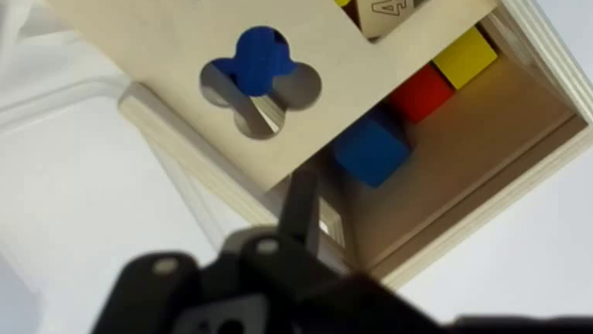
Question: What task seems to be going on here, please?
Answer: Sorting shapes through cutouts

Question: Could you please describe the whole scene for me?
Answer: A light wooden box is seen from above at an angle, with a panel that has a clover-shaped cutout partly covering it. Blue, red and yellow blocks are visible inside the box, and a blue piece shows at the cutout. Part of a dark gripper is in the foreground, and a white plastic item is on the left.

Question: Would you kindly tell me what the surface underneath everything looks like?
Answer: It is a plain, pale, whitish surface.

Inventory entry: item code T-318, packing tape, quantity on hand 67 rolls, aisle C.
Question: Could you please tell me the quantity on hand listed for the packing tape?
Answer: The quantity on hand is 67 rolls.

Question: How far is pixel (65, 281) located from the block at (379, 13)? Use cm. A rough figure will do. Tell me briefly.
Answer: It comes to 27 centimetres.

